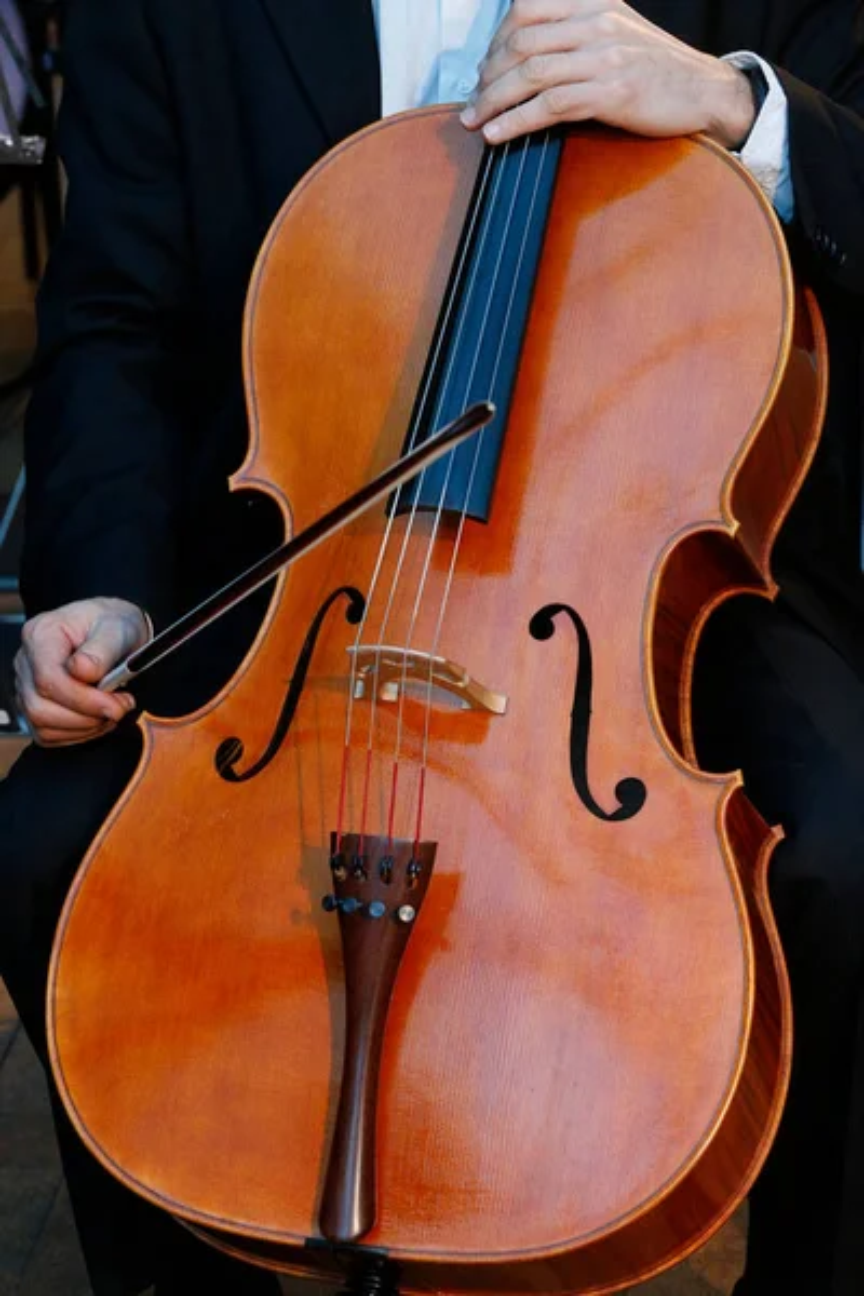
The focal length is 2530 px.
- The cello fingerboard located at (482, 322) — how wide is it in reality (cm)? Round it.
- The cello fingerboard located at (482, 322): about 6 cm.
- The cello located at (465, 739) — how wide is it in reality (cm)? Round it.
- The cello located at (465, 739): about 38 cm.
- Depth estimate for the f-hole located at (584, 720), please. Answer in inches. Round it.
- Roughly 60 in.
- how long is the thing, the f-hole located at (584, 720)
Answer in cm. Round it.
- My estimate is 13 cm.
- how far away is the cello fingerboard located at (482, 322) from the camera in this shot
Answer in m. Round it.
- I'd estimate 1.64 m.
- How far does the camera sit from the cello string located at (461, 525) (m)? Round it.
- About 1.59 m.
